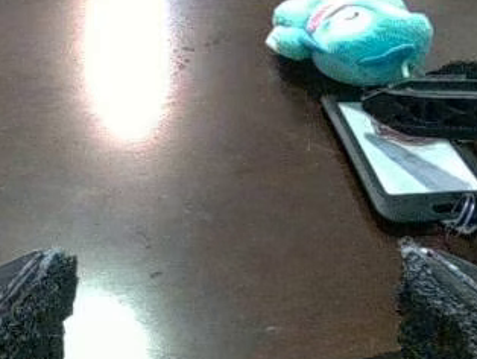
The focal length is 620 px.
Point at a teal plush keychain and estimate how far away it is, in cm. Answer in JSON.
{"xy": [362, 38], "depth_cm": 32.8}
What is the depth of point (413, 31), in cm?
32.8
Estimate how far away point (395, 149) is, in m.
0.302
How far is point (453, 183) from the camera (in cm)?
28.2
